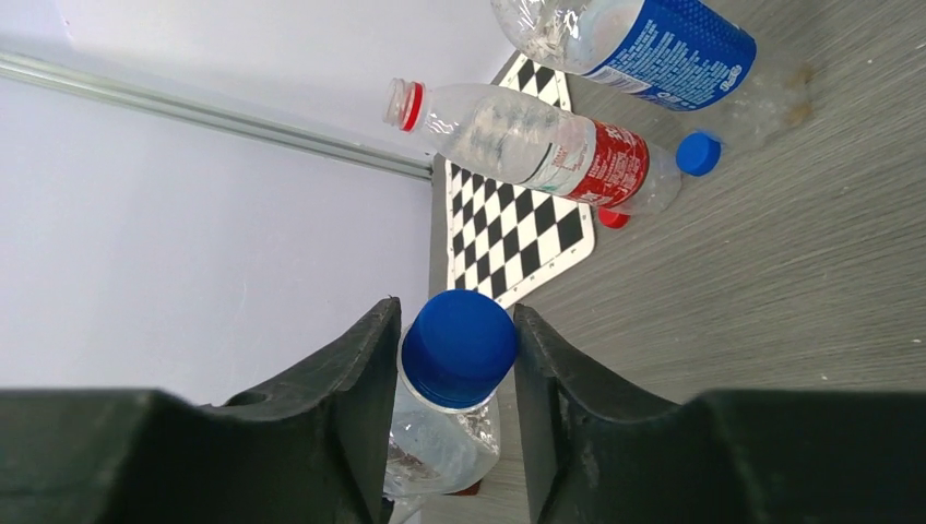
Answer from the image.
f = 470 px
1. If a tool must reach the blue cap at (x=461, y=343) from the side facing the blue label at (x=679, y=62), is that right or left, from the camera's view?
Right.
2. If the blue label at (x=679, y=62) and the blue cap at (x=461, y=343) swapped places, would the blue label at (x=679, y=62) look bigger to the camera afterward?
Yes.
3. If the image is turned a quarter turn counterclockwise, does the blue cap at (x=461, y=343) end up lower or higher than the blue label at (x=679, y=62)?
Lower.
